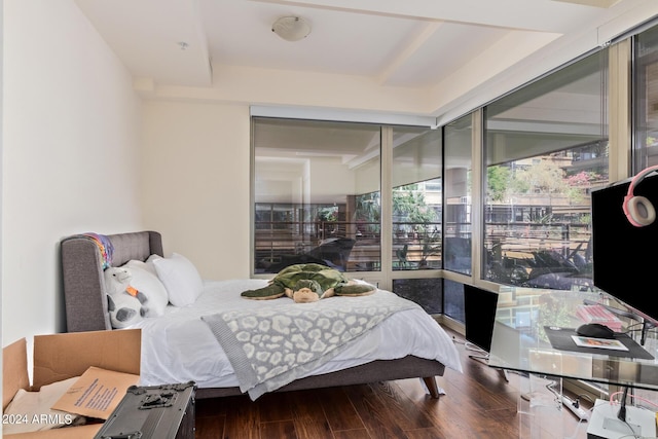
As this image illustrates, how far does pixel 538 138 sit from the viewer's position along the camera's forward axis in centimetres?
308

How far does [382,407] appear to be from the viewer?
2488 millimetres

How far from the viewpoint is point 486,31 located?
2951 mm

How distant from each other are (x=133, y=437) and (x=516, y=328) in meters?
1.54

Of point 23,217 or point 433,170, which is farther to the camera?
point 433,170

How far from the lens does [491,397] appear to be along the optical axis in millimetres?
2639

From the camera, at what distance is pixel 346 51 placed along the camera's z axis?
3449 mm

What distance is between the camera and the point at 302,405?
2525mm

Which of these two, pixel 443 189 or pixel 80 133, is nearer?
pixel 80 133

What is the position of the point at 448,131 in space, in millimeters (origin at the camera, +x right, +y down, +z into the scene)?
(1361, -1005, 4438)

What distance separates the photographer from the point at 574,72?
2760 mm

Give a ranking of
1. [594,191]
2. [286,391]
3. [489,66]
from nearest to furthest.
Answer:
[594,191] < [286,391] < [489,66]

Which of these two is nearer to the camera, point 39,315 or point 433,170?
point 39,315

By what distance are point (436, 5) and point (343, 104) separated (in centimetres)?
188

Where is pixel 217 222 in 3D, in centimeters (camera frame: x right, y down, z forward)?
(-111, 3, 388)

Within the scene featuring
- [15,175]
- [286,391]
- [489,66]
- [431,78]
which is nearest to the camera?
[15,175]

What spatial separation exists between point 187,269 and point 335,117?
7.18 feet

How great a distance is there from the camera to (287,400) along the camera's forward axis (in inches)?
102

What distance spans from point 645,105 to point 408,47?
70.5 inches

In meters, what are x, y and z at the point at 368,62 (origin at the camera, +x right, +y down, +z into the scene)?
(0.37, -1.48, 3.67)

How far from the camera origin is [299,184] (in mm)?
4203

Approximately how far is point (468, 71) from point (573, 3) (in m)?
1.33

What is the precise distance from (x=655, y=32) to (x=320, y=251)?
316 cm
